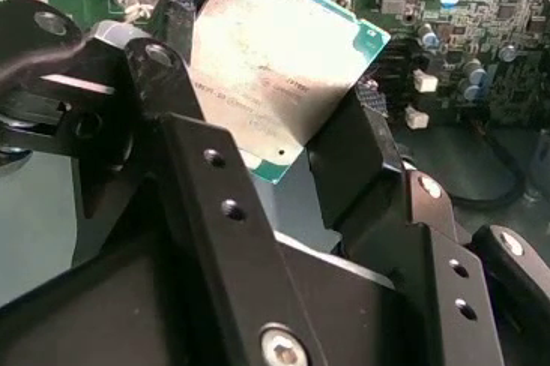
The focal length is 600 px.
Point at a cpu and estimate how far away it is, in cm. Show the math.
Pixel: (278, 78)
Opposite edges: (195, 23), (333, 110)
Span in pixels = sqrt((333 - 195)^2 + (110 - 23)^2) = 163 px
Real span: about 4.0 cm
Depth = focal length * real span / span in pixels = 600 * 4.0 / 163 = 14.7 cm
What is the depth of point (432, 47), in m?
0.27
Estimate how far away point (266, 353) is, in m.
0.06
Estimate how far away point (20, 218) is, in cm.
23.6
